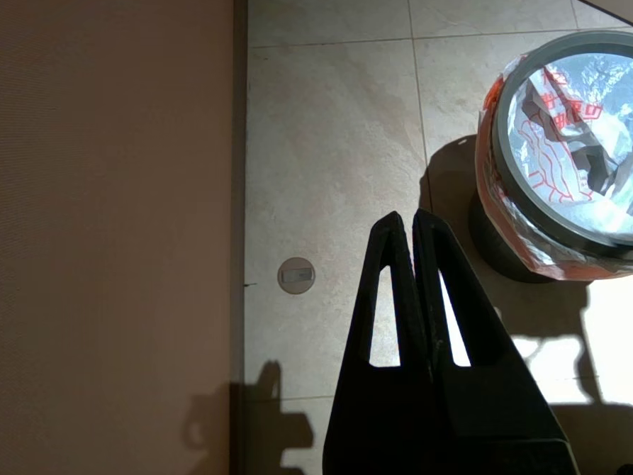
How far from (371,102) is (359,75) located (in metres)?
0.061

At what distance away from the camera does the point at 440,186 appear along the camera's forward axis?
75.8 cm

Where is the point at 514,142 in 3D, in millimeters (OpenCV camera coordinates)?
(217, -105, 490)

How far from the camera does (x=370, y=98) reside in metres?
0.838

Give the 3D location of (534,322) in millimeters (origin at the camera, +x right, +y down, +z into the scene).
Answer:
(342, 135, 691)

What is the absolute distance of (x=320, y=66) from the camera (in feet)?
2.852

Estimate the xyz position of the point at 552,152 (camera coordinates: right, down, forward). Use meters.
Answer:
(0.280, -0.102, 0.523)

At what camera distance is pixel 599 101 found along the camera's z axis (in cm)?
51.2

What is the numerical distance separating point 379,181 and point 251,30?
40.7 cm

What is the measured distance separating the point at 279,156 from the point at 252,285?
233mm

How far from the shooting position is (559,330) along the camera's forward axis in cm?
68.2

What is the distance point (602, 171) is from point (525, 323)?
10.97 inches

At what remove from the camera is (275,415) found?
2.191 ft

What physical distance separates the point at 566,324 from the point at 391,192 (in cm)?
35.0

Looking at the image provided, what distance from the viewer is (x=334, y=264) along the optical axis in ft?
2.404

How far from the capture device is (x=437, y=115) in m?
0.809

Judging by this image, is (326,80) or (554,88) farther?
(326,80)

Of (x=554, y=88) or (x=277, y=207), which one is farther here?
(x=277, y=207)

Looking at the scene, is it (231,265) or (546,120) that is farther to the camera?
(231,265)

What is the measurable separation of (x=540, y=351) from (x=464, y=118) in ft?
1.363

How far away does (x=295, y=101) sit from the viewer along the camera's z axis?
854mm
